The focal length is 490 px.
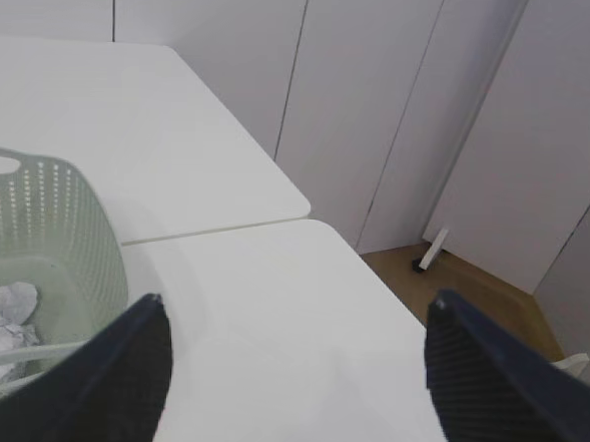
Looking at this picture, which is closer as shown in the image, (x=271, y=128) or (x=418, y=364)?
(x=418, y=364)

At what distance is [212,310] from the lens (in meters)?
0.429

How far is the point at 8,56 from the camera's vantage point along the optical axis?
0.782 metres

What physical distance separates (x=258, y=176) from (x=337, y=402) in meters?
0.331

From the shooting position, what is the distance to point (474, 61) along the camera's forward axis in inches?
55.96

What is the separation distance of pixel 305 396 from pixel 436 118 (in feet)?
4.209

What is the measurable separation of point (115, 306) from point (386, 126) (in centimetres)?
120.0

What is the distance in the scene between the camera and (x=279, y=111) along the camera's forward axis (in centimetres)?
122.2

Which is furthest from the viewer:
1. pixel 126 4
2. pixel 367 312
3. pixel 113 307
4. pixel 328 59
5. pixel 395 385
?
pixel 328 59

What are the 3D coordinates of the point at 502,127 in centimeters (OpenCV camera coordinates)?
(62.4, -28.1, 146.9)

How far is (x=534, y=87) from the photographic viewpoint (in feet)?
4.486

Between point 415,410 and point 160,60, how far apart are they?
77.0 centimetres

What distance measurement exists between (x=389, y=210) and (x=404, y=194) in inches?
2.93

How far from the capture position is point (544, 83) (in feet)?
4.419

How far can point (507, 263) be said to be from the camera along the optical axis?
160.5 cm

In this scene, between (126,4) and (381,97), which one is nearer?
(126,4)

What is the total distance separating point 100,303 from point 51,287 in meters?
0.063

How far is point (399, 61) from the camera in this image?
1297 millimetres

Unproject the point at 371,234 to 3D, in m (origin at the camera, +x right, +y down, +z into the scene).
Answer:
(0.266, 0.045, 1.711)

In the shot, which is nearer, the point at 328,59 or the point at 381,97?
the point at 328,59

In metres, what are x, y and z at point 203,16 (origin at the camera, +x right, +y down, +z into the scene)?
(-0.185, -0.416, 0.992)

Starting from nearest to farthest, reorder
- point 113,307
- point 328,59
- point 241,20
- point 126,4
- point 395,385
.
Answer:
point 113,307 < point 395,385 < point 126,4 < point 241,20 < point 328,59

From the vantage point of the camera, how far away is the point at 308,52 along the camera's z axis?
1157mm
